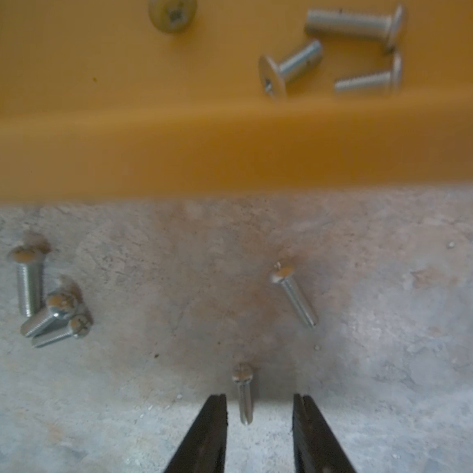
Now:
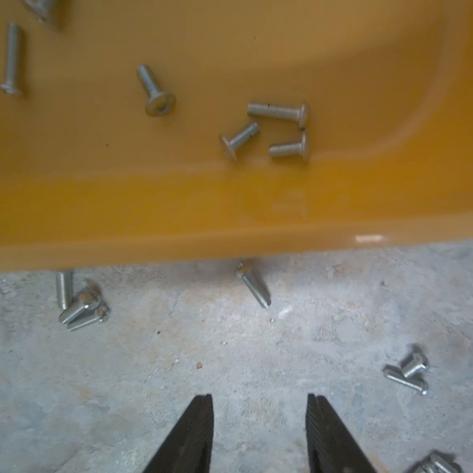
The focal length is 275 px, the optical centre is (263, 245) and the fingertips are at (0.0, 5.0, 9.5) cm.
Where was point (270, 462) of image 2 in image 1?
out of view
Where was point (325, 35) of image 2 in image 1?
out of view
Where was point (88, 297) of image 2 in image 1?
[60, 302]
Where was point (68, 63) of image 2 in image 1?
out of view
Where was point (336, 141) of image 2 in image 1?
[438, 75]
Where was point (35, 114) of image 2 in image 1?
out of view
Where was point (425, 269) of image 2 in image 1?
out of view
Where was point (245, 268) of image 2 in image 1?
[285, 270]
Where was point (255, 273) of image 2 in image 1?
[298, 278]
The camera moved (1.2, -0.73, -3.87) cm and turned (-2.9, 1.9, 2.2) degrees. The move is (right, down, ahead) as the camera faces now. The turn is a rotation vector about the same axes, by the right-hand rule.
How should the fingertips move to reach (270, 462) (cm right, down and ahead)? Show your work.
In image 1: out of view, so can't triangulate
Depth by eye ≈ 16.3 cm
Right of the camera ≈ 0.4 cm
Down from the camera ≈ 12.0 cm
From the fingertips = (right, down, depth) − fingertips = (0.4, 12.0, 16.3) − (0.0, 5.0, 9.5) = (0.4, 7.0, 6.8) cm
Between the fingers? no
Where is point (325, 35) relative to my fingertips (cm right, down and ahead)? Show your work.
In image 1: out of view, so can't triangulate
Depth by eye ≈ 9.8 cm
Right of the camera ≈ 2.2 cm
Down from the camera ≈ -7.0 cm
From the fingertips = (right, down, depth) − fingertips = (2.2, -7.0, 9.8) − (0.0, 5.0, 9.5) = (2.2, -12.0, 0.3) cm
Between the fingers? no
